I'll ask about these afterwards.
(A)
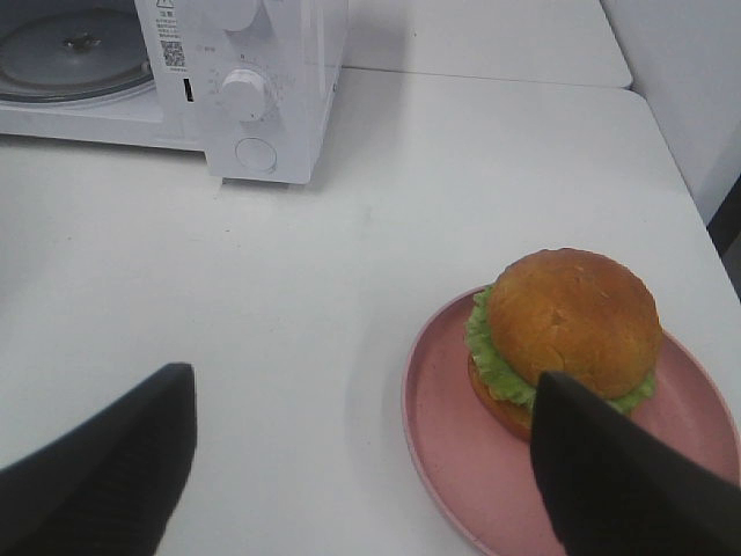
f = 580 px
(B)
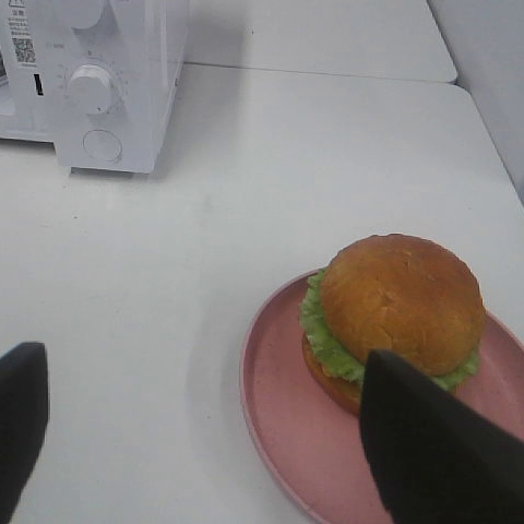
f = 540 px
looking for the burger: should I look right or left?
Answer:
right
